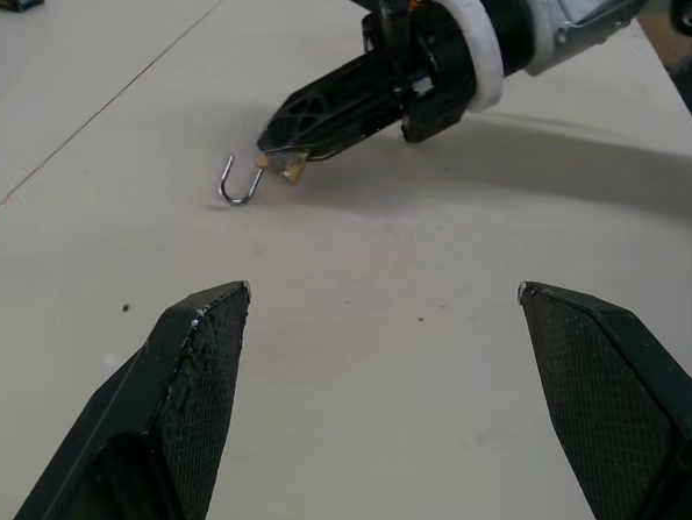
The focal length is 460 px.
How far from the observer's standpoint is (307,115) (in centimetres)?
21.3

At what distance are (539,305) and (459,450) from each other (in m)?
0.07

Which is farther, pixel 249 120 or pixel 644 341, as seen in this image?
pixel 249 120

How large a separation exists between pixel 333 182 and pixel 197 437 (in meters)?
0.18

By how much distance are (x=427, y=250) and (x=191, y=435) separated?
0.16 metres

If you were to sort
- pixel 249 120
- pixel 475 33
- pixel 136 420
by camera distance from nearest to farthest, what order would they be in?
pixel 136 420, pixel 475 33, pixel 249 120

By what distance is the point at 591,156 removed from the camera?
0.27 m

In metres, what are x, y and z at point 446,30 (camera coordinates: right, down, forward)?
(0.042, -0.097, 0.193)

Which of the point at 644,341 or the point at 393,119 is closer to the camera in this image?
the point at 644,341

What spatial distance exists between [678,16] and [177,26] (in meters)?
0.33

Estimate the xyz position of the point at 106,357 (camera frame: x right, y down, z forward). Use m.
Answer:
(-0.086, 0.035, 0.163)

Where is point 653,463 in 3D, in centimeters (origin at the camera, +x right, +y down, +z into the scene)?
(4.1, 2.7, 6.1)

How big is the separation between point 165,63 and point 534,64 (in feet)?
0.78

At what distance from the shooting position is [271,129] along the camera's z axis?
0.720 ft

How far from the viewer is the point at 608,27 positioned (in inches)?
8.15

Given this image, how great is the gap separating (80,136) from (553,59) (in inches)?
9.77

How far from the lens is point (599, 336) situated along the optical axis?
0.240 feet

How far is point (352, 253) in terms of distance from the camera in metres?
0.21

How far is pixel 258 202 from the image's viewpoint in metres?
0.22

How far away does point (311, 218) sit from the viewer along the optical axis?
0.22 metres

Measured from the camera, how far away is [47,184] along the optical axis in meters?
0.23

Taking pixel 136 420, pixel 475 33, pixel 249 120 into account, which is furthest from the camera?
pixel 249 120

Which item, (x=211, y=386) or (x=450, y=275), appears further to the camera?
(x=450, y=275)
